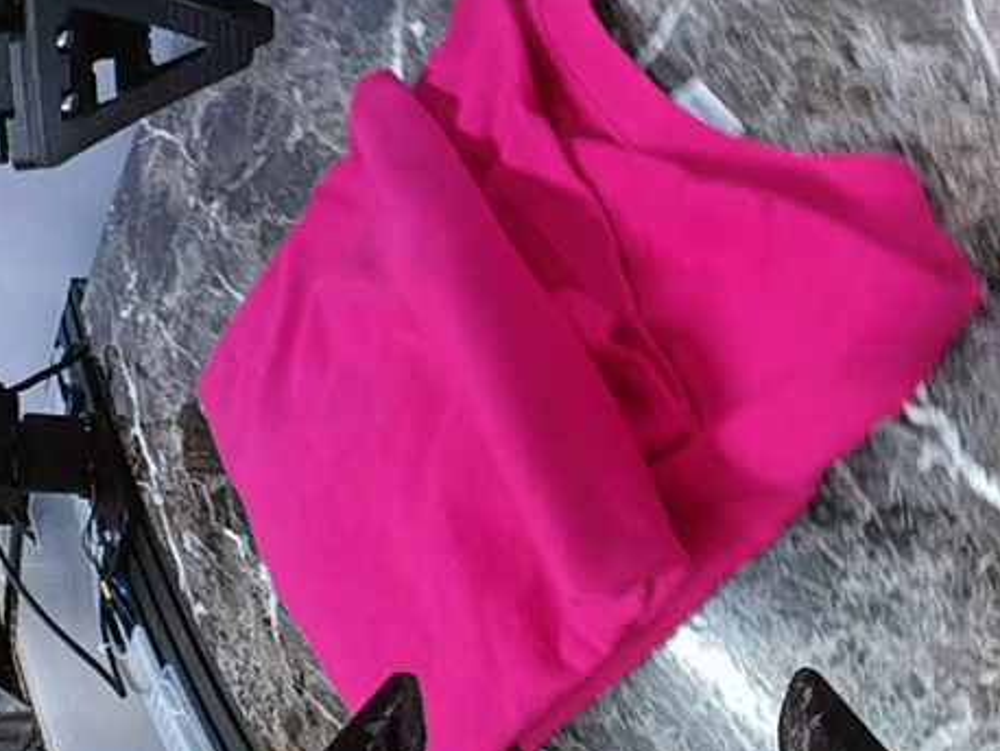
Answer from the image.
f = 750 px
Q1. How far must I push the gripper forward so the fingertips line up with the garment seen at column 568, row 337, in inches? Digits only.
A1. 4.7

